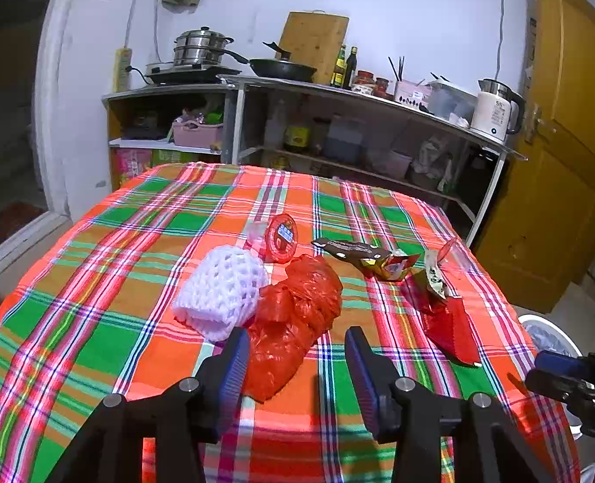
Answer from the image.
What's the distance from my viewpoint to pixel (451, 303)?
Close to 0.247m.
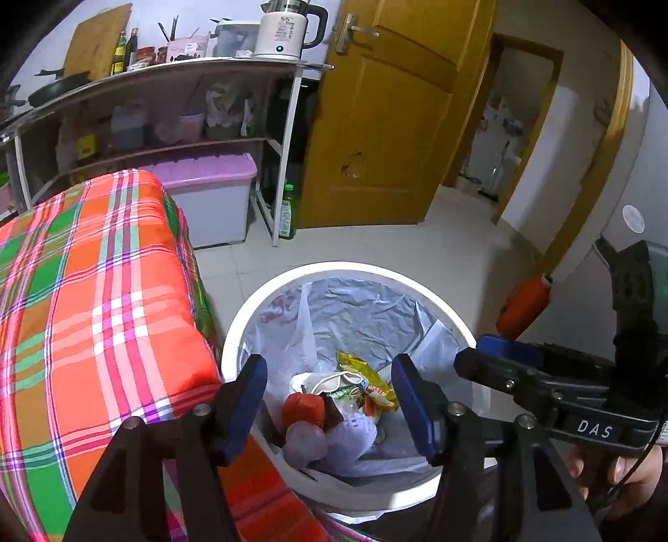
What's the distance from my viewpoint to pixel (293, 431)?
Close to 0.226m.
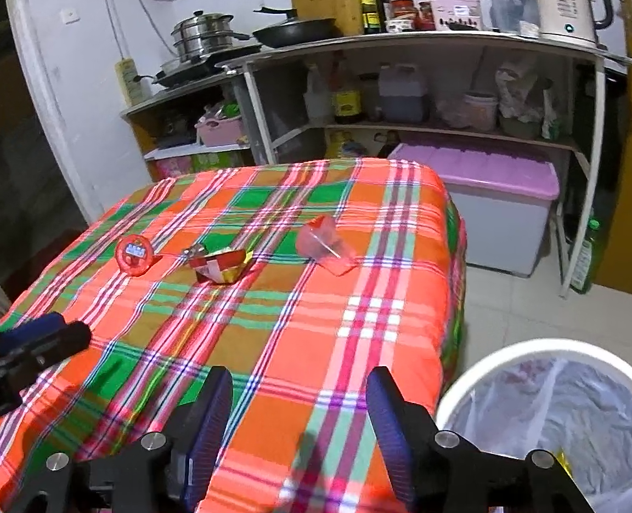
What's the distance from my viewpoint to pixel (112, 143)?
Close to 1.270m.
